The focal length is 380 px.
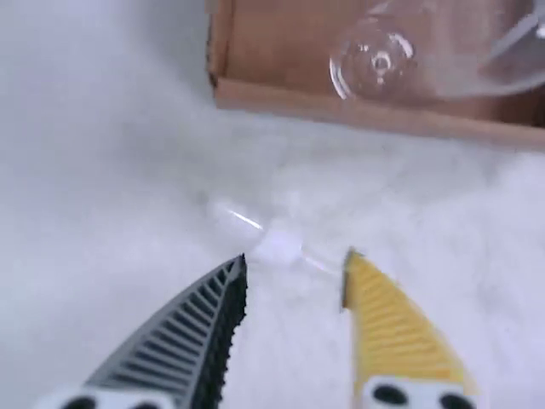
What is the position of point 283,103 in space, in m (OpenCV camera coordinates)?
(0.003, -0.033, 0.122)

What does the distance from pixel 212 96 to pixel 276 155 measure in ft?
0.124

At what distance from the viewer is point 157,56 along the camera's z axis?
6.44 inches

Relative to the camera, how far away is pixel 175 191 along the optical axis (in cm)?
17.1

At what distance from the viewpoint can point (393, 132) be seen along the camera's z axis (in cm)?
17.1

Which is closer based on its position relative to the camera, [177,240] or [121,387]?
[121,387]

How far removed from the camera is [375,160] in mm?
179

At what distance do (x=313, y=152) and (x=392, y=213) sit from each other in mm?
48

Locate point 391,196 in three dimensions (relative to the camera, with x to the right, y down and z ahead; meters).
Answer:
(0.056, -0.005, 0.181)

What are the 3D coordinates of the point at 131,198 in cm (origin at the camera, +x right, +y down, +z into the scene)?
(-6.2, -0.4, 17.0)

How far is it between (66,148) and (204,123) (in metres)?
0.059

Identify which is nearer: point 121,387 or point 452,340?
point 121,387

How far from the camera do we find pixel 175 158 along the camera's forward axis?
170 millimetres

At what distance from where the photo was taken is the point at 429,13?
17.2 centimetres

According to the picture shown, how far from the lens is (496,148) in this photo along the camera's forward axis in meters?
0.182

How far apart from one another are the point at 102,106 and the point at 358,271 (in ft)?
0.411

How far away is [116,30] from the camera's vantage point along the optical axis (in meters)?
0.161

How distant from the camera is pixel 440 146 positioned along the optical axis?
0.592 ft

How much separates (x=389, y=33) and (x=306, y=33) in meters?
0.037

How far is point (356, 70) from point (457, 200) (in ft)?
0.256

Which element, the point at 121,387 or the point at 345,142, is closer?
the point at 121,387
